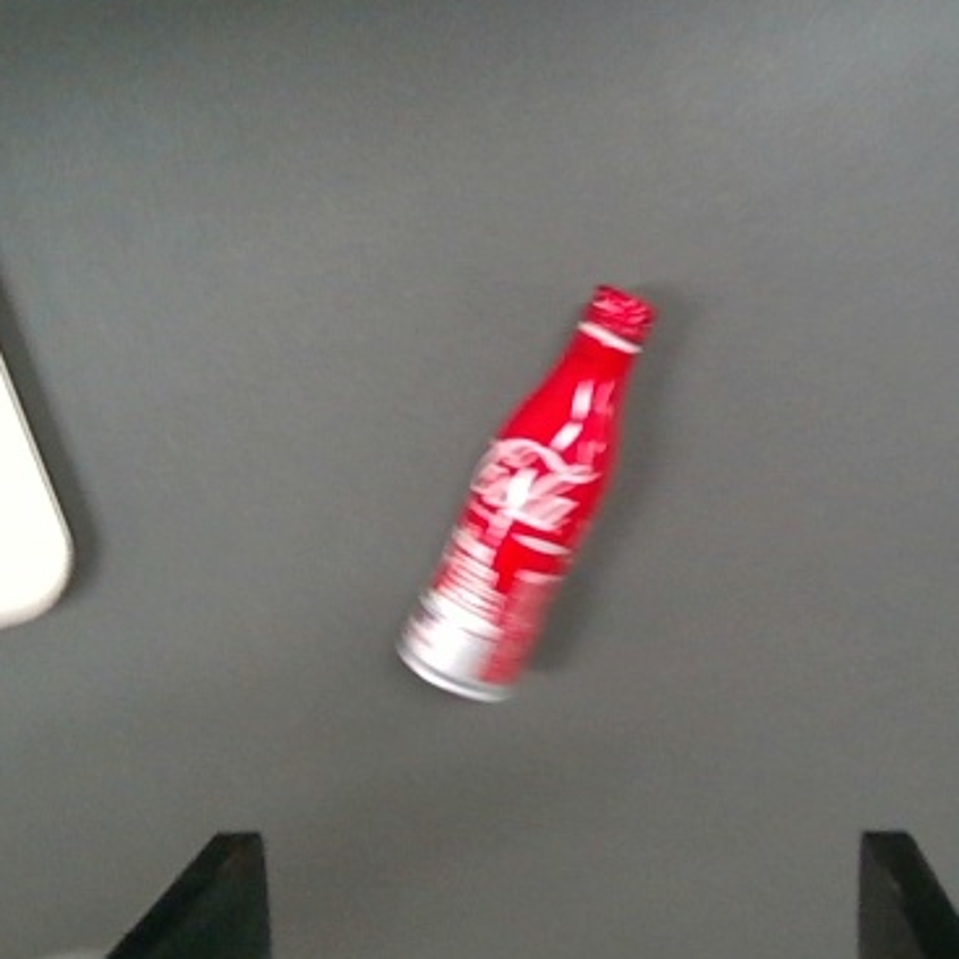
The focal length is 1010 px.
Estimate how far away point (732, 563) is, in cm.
47.6
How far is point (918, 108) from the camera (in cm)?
43.6
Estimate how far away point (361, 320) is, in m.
0.45
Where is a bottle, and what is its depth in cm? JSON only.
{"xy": [542, 476], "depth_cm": 41.5}
